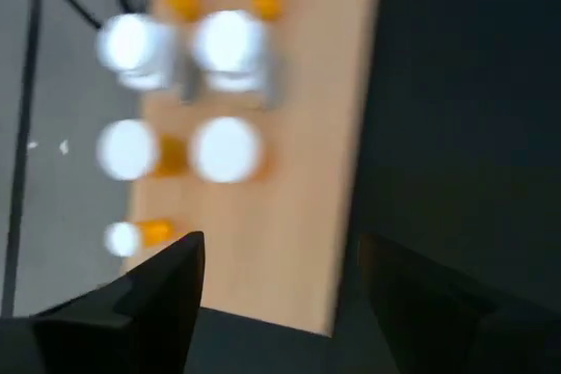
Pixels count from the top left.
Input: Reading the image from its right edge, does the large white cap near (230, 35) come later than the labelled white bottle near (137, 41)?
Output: no
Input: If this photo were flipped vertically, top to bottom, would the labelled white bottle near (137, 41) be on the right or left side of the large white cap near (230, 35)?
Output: left
